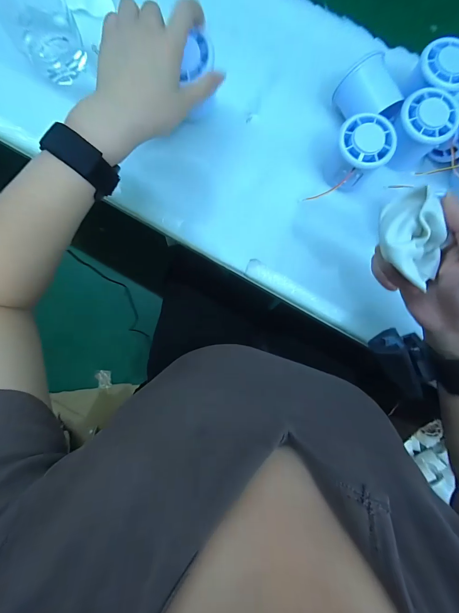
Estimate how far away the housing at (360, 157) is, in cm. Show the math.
Edges: (380, 115), (342, 192)
Real size ≈ 9.0 cm
Size in pixels = √((380 - 342)² + (192 - 115)²) = 86 px
Focal length ≈ 270 px
Distance = focal length · real size / size in pixels = 270 · 9.0 / 86 = 28.3 cm
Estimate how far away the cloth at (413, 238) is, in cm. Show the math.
Edges: (423, 186), (423, 291)
Real size ≈ 7.2 cm
Size in pixels = 291 - 186 = 105 px
Distance = focal length · real size / size in pixels = 270 · 7.2 / 105 = 18.5 cm
